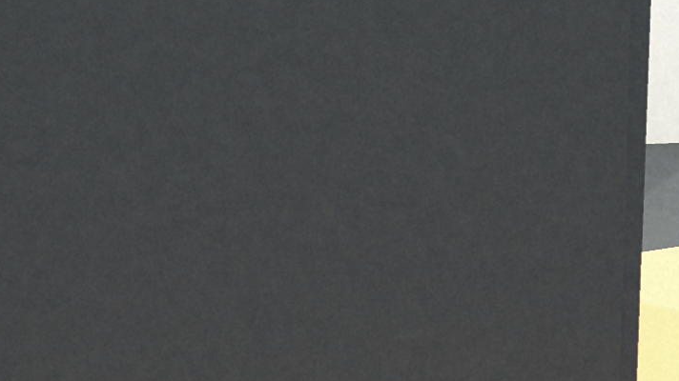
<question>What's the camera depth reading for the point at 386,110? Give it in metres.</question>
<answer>Looks like 0.528 m.</answer>
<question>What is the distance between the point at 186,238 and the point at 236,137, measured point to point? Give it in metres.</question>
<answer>Best guess: 0.059 m.</answer>
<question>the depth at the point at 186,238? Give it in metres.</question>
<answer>Roughly 0.555 m from the viewpoint.</answer>
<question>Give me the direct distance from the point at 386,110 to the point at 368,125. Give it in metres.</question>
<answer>Close to 0.011 m.</answer>
